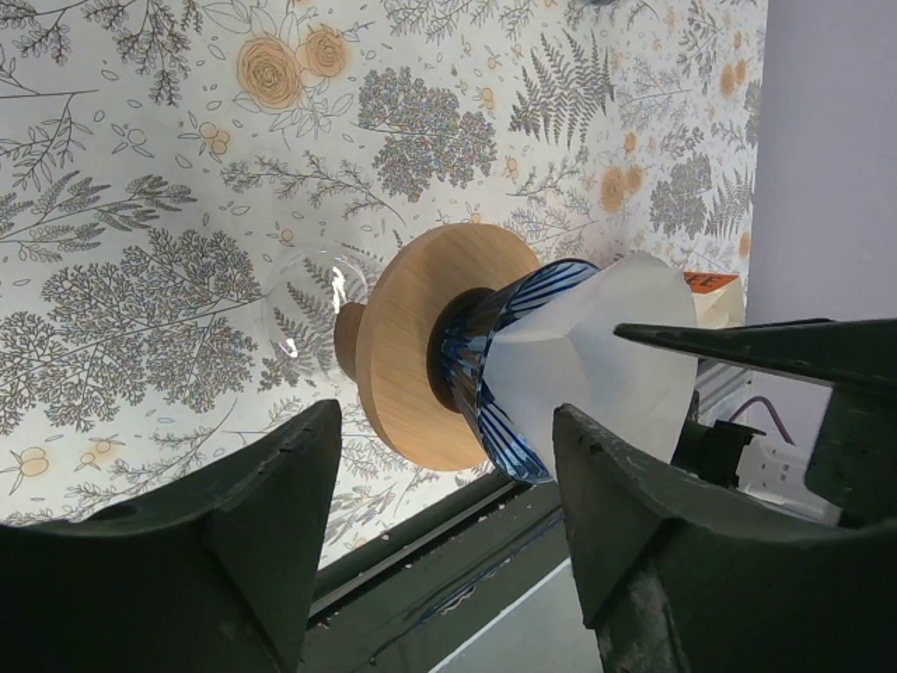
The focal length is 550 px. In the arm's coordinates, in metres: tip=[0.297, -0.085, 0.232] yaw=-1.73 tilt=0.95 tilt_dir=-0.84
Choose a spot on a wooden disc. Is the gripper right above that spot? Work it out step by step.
Wooden disc: pixel (453, 260)
Spot straight below the gripper: (190, 321)
Offset right in the picture ≈ 0.070 m
Offset up in the picture ≈ 0.039 m
Picture right, in the arm's axes = (cos(yaw), sin(yaw)) = (cos(-1.73), sin(-1.73)) = (-0.159, -0.987)
Picture up, in the arm's axes = (-sin(yaw), cos(yaw)) = (0.987, -0.159)
Move = offset right × picture right + offset up × picture up = 0.070 × (-0.159, -0.987) + 0.039 × (0.987, -0.159) = (0.027, -0.075) m
Target = tip + move = (0.297, -0.085) + (0.027, -0.075) = (0.324, -0.160) m
Length of the move = √(0.027² + (-0.075)²) = 0.080 m
Lined up (within 0.02 m)? 0.080 ≥ 0.02, so no
